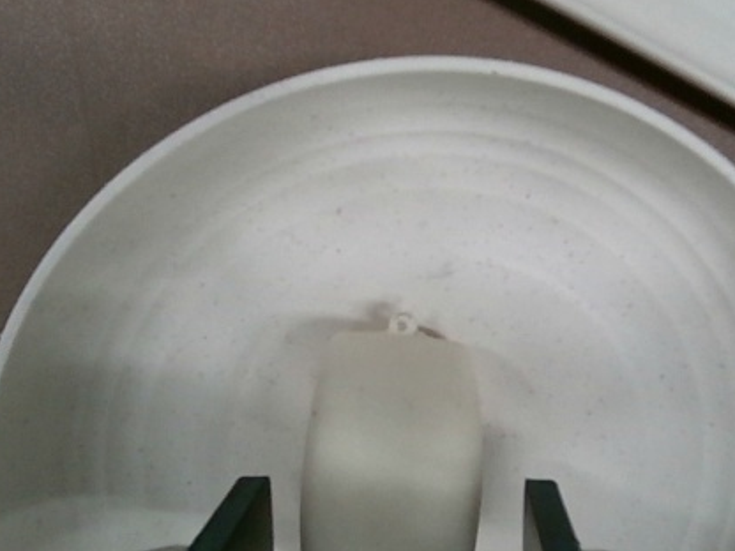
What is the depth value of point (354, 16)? 6.2 inches
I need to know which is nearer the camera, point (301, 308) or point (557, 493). Point (557, 493)
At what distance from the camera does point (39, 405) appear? 6.1 inches
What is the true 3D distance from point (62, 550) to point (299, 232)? 3.6 inches
